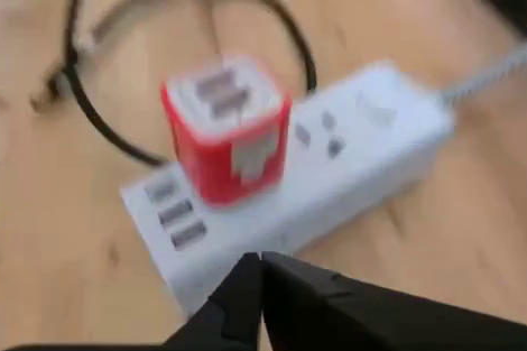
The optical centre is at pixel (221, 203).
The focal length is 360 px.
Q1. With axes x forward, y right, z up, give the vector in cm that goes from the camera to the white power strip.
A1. (13.5, 3.3, 0.7)

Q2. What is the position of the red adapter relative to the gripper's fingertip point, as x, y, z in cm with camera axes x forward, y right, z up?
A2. (-0.3, -0.9, 4.1)

